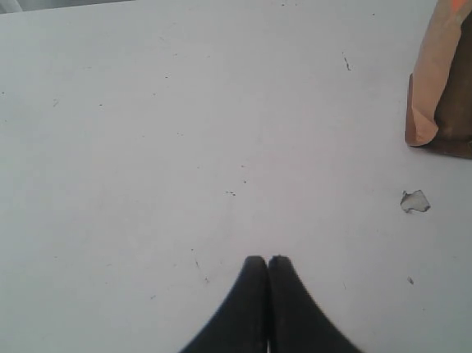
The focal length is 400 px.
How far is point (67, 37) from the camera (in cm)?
54.7
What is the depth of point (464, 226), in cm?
27.6
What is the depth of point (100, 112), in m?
0.412
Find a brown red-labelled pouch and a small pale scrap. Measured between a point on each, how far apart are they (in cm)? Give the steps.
Brown red-labelled pouch: pixel (460, 82), depth ≈ 28.8 cm
Small pale scrap: pixel (414, 201), depth ≈ 29.6 cm
Offset across the image ≈ 8.9 cm
Depth offset = 29.6 - 28.8 = 0.8 cm
Straight-line distance = √(offset across the image² + depth offset²) = √(8.9² + 0.8²) = 8.9 cm
